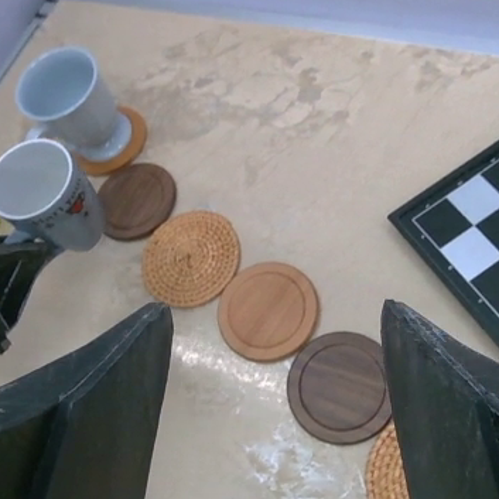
> How far does the camera sit from the grey-white cup located at (x=38, y=190)?
A. 75.9 centimeters
B. 44.4 centimeters
B
> For a two-finger grasp, how wide is the smooth wooden coaster located at (x=269, y=306)?
A. 8.9 centimeters
B. 5.8 centimeters
A
> How far into the scene is the smooth wooden coaster located at (x=269, y=306), counting from the camera?
A. 25.0 centimeters
B. 48.7 centimeters
B
